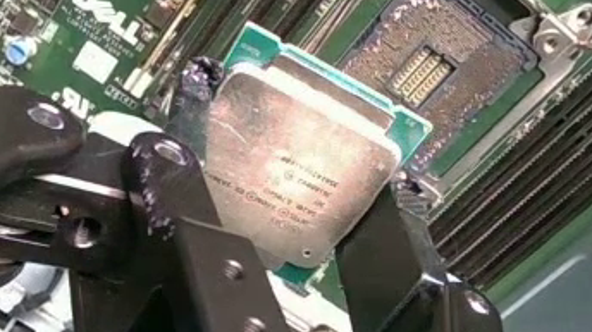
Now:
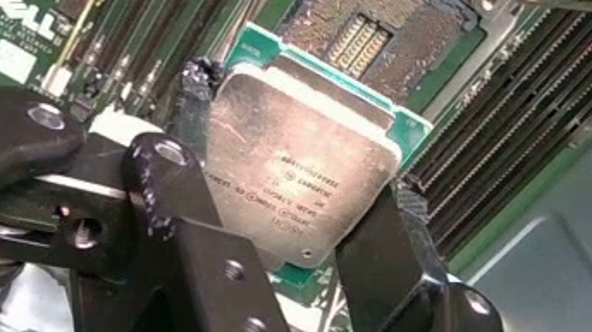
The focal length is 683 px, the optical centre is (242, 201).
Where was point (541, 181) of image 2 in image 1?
[583, 221]
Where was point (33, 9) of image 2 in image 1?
[121, 15]
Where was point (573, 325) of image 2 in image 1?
out of view
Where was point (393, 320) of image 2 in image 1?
on the gripper
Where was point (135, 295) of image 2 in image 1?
on the gripper
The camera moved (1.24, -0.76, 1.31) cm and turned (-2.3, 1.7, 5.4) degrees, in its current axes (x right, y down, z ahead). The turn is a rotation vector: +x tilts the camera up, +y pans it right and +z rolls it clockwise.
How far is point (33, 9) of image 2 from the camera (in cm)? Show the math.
Match in image 1: (121, 15)
Lens distortion: small
Without the rotation = (121, 15) rotated by (2.3, -1.7, -5.4) degrees = (80, -3)
Parallax in x = 80 - 33 = 47 px
Pixels from centre = 80 - 242 = -162 px
Depth = (focal length × move right - pixels from centre × move ahead) / parallax = (683 × 1.24 - (-162) × 1.31) / 47 = (846.92 - (-212.22)) / 47 = 1059.14 / 47 = 22.5 cm
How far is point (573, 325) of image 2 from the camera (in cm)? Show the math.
Match in image 1: out of view, so can't triangulate
Estimated depth ≈ 21.0 cm
